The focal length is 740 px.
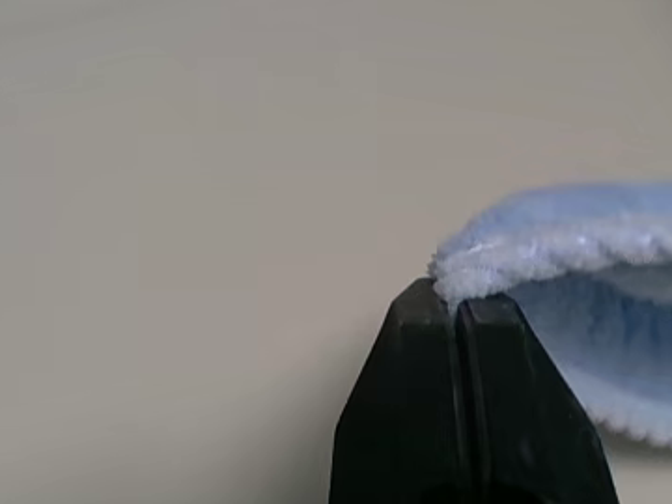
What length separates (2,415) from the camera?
8.28 inches

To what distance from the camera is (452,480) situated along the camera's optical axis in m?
0.078

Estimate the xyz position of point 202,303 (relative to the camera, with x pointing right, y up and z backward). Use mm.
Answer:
(-42, -16, -240)

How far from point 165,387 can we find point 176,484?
0.031 m

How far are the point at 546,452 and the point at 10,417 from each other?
6.82 inches

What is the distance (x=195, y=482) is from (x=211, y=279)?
2.81 inches

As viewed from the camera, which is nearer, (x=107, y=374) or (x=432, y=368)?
(x=432, y=368)

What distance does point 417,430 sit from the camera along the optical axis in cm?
8.4

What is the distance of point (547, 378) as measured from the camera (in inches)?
3.60

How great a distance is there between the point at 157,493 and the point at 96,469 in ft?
0.060

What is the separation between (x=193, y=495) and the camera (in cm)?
19.7

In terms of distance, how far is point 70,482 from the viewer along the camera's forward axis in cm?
19.8

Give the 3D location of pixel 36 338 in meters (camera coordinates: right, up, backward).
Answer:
(-0.090, -0.026, -0.229)

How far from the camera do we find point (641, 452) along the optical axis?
0.644 ft

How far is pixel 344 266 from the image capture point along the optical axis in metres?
0.255

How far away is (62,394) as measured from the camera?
21.6 cm

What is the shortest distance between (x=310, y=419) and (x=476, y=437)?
5.30 inches

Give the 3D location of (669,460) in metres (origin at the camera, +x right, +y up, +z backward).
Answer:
(0.090, -0.056, -0.196)

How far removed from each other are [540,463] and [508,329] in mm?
22
